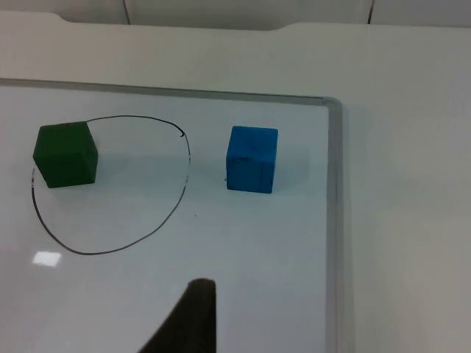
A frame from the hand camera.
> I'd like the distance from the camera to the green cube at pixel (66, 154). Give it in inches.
That's 18.0in.
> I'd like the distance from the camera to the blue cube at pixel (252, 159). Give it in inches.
That's 17.4in.
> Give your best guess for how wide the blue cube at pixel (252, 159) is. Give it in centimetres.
Looks like 4.9cm.
